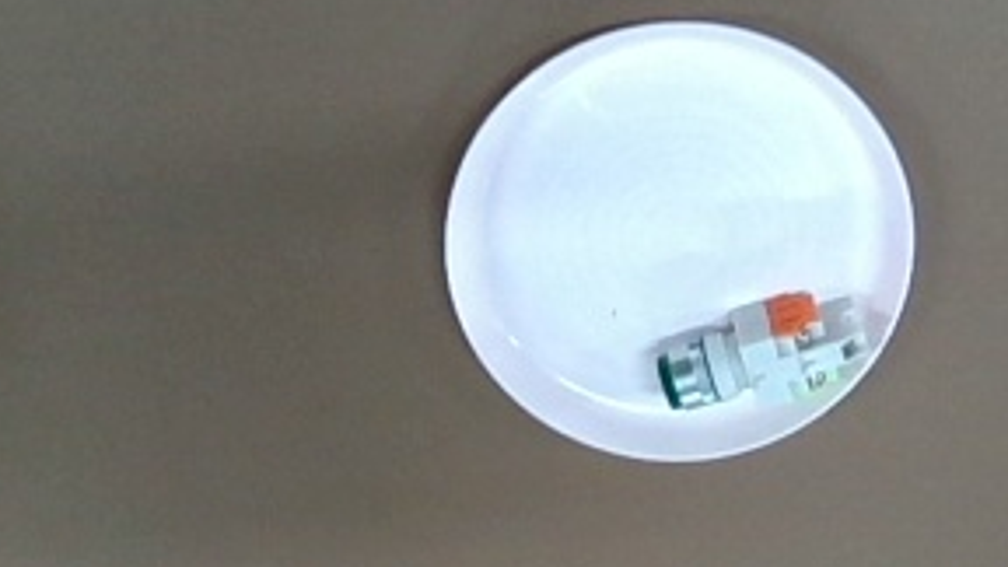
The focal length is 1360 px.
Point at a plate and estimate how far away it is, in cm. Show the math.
Position in the image: (617, 211)
Edge pixels: (446, 241), (915, 241)
Span in the image = 915 - 446 = 469 px
True span ≈ 18.7 cm
Distance from the camera = focal length * true span / span in the image = 1360 * 18.7 / 469 = 54.2 cm
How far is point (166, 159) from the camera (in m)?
0.540
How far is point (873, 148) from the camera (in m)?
0.531
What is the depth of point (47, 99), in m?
0.532
